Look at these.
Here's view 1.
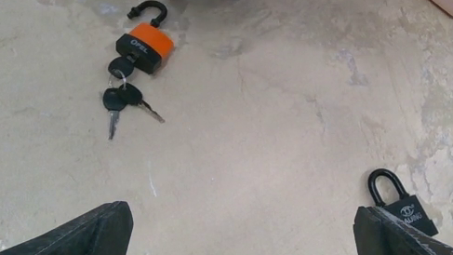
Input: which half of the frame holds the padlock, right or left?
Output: Left
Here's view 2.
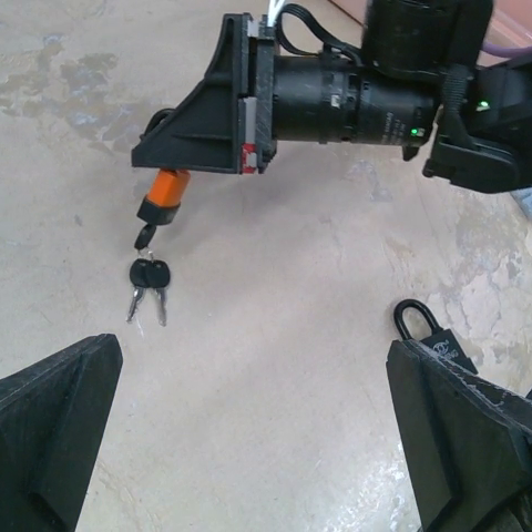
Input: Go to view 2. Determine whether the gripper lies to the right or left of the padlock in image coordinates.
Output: Left
